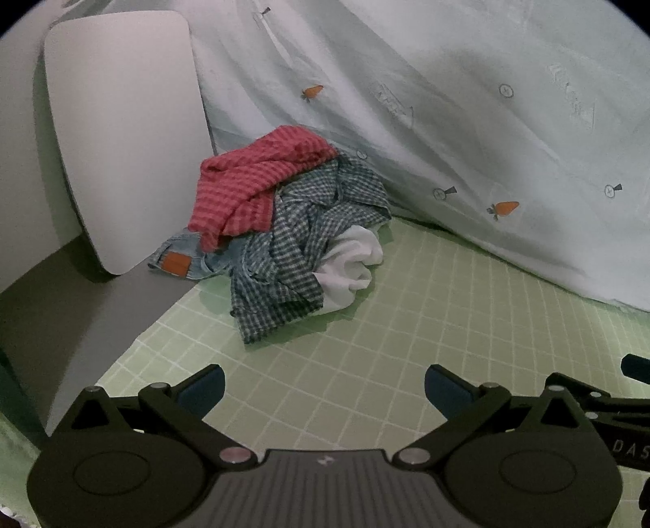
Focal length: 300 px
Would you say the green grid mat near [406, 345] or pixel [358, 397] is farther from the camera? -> The green grid mat near [406, 345].
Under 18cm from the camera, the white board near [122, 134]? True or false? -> False.
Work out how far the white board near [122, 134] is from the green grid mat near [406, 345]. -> 64.6cm.
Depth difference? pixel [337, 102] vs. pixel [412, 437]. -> 25.4cm.
